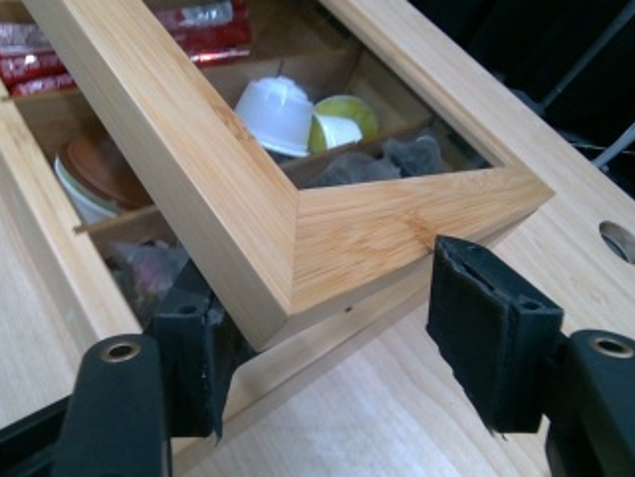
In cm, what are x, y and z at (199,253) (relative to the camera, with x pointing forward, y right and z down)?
(8.3, -2.3, 0.3)

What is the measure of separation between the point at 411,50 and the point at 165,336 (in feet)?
1.603

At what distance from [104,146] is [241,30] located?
0.466 feet

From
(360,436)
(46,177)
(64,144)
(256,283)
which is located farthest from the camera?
(360,436)

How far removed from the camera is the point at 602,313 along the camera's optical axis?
0.335 m

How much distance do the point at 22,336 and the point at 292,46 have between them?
25.8cm

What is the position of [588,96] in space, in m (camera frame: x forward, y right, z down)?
(1.924, 1.181, -0.621)

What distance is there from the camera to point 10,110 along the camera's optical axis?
0.160 meters

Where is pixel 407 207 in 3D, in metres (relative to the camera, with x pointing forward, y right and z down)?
(0.135, 0.028, -0.009)

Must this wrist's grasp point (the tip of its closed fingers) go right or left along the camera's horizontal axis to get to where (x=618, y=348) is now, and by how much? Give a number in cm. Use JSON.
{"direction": "right", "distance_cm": 4.1}

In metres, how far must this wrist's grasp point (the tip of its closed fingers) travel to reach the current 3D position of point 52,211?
0.101

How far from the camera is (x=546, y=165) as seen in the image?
43.8cm

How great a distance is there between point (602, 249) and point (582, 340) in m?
0.379

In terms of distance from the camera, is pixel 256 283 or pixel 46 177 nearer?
pixel 256 283

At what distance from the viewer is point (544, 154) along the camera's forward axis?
0.452m

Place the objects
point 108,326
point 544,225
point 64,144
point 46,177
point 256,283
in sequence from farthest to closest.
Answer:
1. point 544,225
2. point 64,144
3. point 46,177
4. point 108,326
5. point 256,283

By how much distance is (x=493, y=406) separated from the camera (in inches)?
3.00

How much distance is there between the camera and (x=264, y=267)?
0.252 feet

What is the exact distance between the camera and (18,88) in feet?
0.665

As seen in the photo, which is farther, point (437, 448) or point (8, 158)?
point (437, 448)

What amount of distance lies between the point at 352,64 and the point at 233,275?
0.805 ft

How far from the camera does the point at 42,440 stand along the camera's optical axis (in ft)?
0.194

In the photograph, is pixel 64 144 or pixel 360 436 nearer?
pixel 64 144

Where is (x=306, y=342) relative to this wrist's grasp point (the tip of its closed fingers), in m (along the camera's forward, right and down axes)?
(0.038, -0.008, 0.030)

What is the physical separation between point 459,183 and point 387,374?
113 millimetres

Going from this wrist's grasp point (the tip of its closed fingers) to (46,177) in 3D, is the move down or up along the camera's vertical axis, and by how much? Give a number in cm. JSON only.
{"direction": "up", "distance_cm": 2.8}

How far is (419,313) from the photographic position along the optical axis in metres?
0.271
